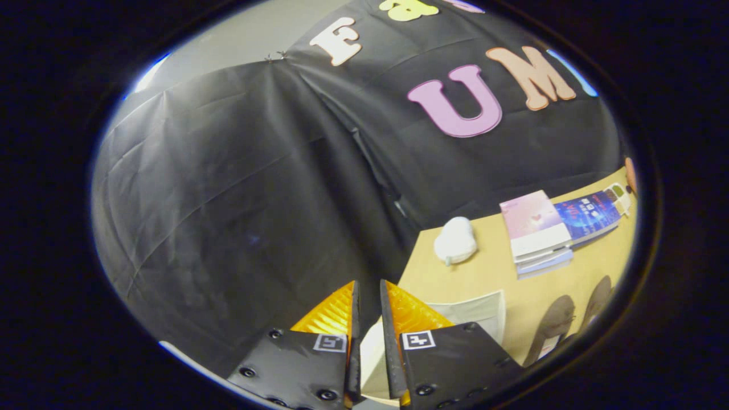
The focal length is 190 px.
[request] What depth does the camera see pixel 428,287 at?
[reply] approx. 20.8 in
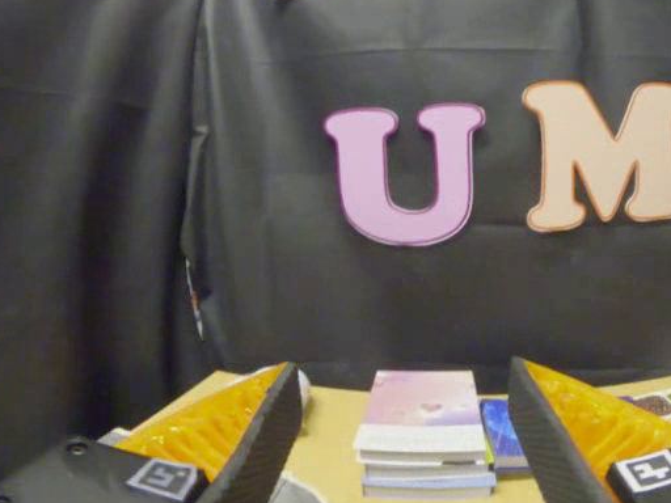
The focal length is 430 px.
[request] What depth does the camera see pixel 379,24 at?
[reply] approx. 31.2 in
